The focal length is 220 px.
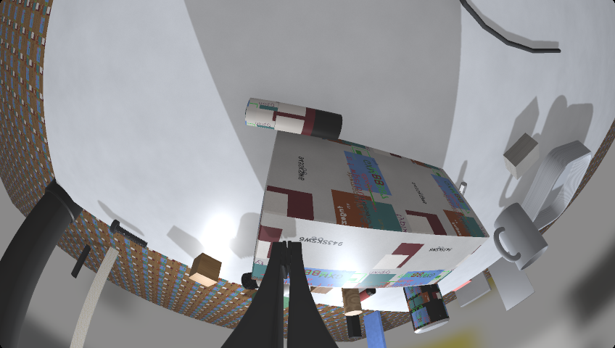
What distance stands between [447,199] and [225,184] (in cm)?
20.7

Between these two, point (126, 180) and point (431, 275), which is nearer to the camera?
point (431, 275)

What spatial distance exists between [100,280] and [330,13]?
281.5 cm

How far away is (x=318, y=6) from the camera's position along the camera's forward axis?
11.9 cm

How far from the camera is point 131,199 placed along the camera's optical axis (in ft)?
0.726

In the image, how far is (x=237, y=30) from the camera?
12.6 centimetres

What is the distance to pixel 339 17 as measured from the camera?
12.4cm

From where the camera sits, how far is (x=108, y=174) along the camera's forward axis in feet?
0.641

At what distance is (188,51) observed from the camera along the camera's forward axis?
0.131m

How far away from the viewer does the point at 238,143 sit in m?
0.183

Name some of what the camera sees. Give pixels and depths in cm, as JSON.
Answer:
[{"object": "box", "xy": [362, 215], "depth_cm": 11.3}, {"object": "battery", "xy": [293, 119], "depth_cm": 15.0}, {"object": "mug", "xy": [518, 237], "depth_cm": 22.1}, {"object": "bolt", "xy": [129, 235], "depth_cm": 24.9}, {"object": "block", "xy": [205, 270], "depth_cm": 27.2}, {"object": "cylinder", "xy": [351, 301], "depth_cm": 31.3}]

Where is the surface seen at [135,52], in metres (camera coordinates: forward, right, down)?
(0.123, -0.143, -0.101)

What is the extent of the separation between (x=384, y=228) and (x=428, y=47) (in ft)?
0.465

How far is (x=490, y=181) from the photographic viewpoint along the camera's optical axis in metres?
0.222

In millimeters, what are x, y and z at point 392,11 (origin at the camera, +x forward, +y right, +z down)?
(119, 62, -117)

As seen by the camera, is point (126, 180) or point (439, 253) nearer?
point (439, 253)

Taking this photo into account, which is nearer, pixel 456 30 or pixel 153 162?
pixel 456 30

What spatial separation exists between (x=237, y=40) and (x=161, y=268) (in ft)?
8.524
